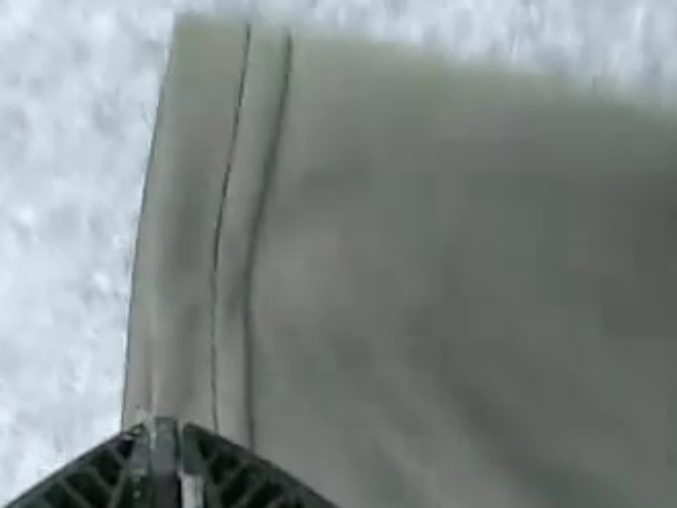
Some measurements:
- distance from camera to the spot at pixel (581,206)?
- 155 millimetres.
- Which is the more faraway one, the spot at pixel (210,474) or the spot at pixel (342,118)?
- The spot at pixel (342,118).
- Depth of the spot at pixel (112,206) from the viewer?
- 154 millimetres.
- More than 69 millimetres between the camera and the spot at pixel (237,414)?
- Yes.
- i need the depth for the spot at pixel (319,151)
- 151 millimetres.
